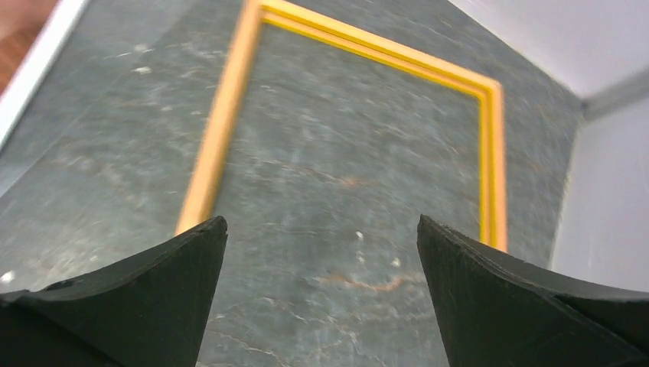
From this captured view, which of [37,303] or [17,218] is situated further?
[17,218]

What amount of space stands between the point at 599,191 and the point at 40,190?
2.036 feet

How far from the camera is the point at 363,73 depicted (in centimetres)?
39.5

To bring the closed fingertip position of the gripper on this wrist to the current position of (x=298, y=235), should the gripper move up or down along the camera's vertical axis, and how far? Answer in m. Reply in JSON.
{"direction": "down", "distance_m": 0.031}

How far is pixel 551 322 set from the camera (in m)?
0.062

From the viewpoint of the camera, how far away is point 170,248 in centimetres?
10.2

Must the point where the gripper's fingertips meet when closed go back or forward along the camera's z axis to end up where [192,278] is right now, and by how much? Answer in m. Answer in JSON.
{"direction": "back", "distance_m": 0.038}

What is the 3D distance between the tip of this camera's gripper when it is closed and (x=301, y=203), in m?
0.180

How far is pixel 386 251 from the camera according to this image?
0.341m

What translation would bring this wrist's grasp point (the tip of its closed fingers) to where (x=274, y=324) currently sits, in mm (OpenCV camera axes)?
(-42, 106, 141)

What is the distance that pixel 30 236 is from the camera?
25.5 centimetres

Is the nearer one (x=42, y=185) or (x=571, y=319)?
(x=571, y=319)

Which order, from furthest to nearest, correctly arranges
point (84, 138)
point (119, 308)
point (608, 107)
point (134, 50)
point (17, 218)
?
point (608, 107) → point (134, 50) → point (84, 138) → point (17, 218) → point (119, 308)

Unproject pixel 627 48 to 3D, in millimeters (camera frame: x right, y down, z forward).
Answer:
(413, -185, 445)

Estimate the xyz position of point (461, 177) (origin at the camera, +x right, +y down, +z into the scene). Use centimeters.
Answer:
(16.6, -0.9, 39.6)

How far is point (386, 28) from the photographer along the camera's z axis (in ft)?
1.398

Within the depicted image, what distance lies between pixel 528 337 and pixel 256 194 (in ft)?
0.890

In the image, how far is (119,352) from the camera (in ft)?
0.238

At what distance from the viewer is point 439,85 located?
42.6 centimetres

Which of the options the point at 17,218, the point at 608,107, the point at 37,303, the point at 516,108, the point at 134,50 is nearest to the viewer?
the point at 37,303

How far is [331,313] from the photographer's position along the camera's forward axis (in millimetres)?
307

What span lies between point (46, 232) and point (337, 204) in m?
0.247

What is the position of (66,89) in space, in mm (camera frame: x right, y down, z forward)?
(-228, -85, 291)

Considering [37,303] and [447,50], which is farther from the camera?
[447,50]

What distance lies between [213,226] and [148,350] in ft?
0.178

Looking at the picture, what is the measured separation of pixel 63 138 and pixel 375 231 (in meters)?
0.297

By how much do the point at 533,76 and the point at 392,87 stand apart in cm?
24.8
